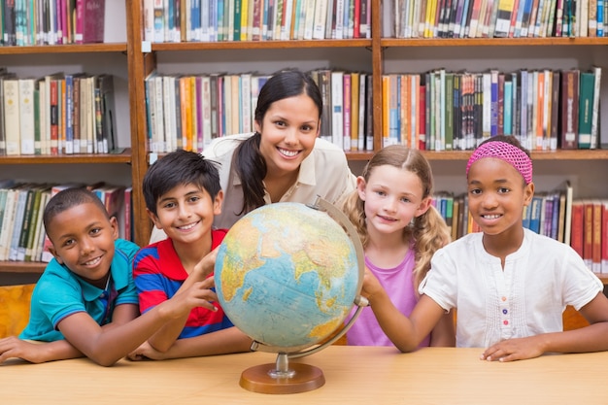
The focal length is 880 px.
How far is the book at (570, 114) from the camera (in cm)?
401.2
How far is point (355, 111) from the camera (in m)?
4.105
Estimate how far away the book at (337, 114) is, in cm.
410.2
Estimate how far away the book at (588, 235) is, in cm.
410.9
